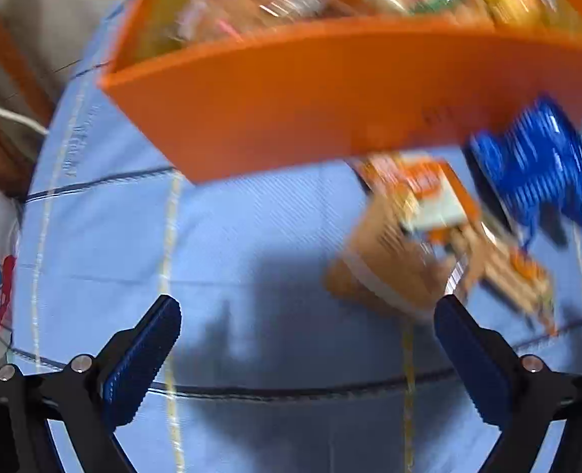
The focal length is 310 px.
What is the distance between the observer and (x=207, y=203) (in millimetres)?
216

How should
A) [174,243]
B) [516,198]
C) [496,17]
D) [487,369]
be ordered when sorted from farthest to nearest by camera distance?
[174,243] > [516,198] > [496,17] > [487,369]

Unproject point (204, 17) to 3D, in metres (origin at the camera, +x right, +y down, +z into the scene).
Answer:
(-0.052, -0.124, 0.141)

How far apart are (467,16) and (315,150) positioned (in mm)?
124

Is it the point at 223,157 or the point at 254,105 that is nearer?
the point at 254,105

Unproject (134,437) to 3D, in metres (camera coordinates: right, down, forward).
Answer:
(-0.123, 0.159, 0.183)

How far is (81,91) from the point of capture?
0.278 meters

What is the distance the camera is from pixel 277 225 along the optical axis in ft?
0.673

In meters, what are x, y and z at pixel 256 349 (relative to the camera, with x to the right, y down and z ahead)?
(-0.022, 0.072, 0.189)

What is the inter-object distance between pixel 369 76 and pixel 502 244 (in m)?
0.119

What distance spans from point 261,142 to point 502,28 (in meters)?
0.144

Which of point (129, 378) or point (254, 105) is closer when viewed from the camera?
point (129, 378)

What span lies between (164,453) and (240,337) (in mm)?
118

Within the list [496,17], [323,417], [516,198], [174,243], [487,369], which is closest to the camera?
[487,369]

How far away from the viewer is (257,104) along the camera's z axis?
14.0 cm

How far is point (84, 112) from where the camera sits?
0.875ft

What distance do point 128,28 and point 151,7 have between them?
40mm

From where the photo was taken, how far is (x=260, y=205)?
0.689ft

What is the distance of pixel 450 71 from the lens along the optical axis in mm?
119

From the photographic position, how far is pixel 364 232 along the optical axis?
0.167m

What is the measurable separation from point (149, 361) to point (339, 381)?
0.129 metres

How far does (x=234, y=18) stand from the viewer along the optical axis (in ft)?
0.413

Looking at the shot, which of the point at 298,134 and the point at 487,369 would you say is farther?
the point at 298,134
